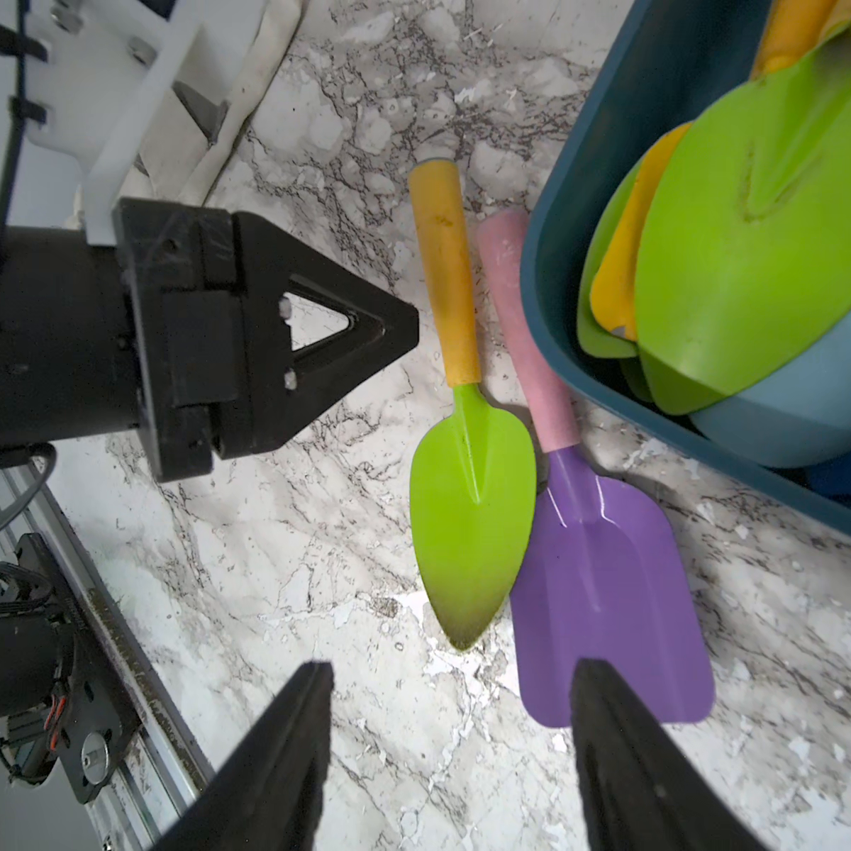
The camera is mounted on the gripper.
Suppose a coordinate system puts the green shovel at [470, 508] at a higher x than the purple shovel at [601, 583]. Toward which image side, left or right, does x increase? Left
A person stands across from the camera looking straight at it. To that person, is the green shovel at [470, 508] on the left or right side of the purple shovel at [601, 583]? Right
